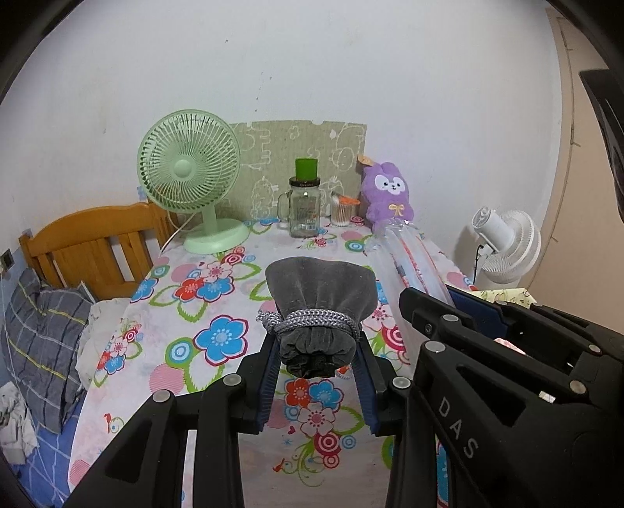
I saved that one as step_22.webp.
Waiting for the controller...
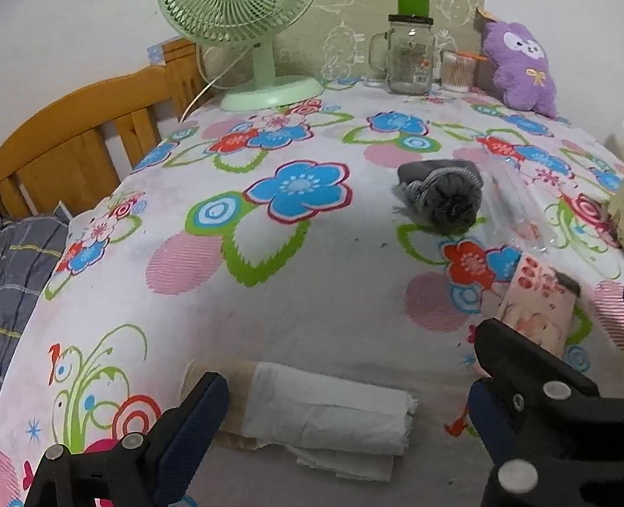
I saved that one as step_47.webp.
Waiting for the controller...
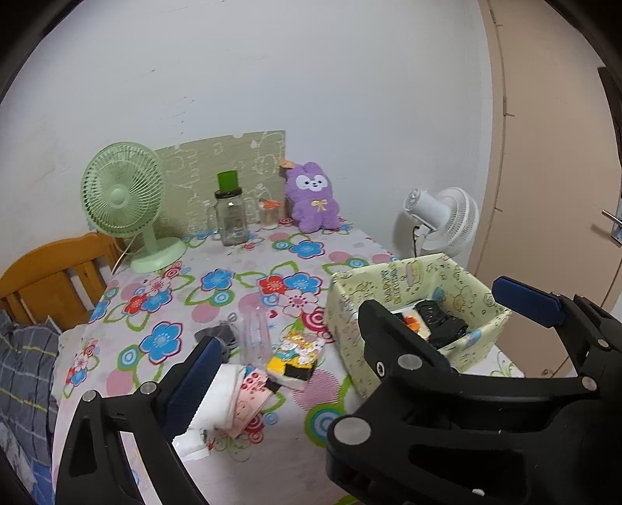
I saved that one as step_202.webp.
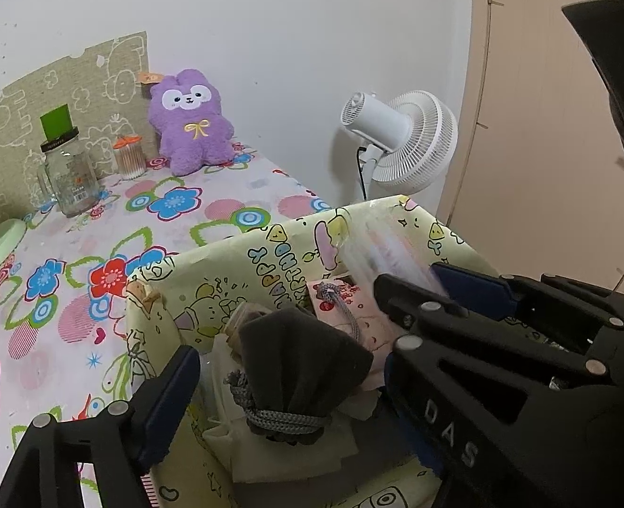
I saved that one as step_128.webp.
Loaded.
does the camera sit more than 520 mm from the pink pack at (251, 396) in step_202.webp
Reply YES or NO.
NO.

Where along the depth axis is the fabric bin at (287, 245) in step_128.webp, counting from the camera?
I'd estimate 174 mm.

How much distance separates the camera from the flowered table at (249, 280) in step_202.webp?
I'd estimate 457 mm.

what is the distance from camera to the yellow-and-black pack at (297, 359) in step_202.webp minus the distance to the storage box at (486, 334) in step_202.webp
Close to 72 mm.

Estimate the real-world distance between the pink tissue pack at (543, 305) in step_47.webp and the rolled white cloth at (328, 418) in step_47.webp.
Around 118 mm.

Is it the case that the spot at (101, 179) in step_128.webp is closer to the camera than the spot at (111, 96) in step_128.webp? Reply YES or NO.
NO.

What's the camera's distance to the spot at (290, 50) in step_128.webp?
Close to 554 mm.

